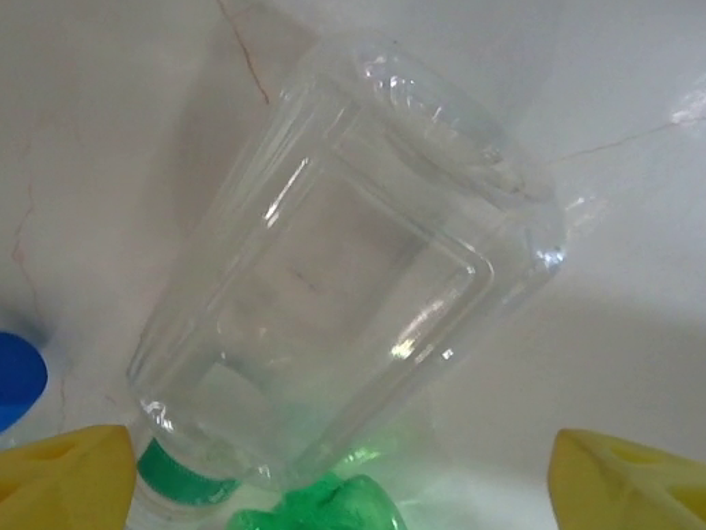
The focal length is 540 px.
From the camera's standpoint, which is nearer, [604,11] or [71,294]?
[604,11]

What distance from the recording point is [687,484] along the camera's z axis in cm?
7.3

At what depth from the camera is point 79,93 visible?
14.7cm

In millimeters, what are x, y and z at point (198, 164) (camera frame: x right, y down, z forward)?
(-44, -29, 152)

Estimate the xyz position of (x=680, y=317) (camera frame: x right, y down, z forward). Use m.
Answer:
(0.093, 0.015, 0.155)

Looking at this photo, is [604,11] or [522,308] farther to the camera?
[522,308]

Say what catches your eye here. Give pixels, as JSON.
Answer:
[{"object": "clear bottle", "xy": [339, 276]}]

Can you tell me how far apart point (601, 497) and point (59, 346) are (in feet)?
0.590

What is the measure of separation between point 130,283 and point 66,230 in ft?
0.085

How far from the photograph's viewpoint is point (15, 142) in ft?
0.513

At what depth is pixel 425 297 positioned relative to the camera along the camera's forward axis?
0.162 meters

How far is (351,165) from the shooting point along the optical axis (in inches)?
5.79

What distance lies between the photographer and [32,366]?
0.570 ft

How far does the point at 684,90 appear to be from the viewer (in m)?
0.129

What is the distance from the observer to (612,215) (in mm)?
144

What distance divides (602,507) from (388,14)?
0.112 metres

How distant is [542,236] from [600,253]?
0.016 m

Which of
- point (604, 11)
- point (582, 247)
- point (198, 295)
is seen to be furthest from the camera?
point (198, 295)
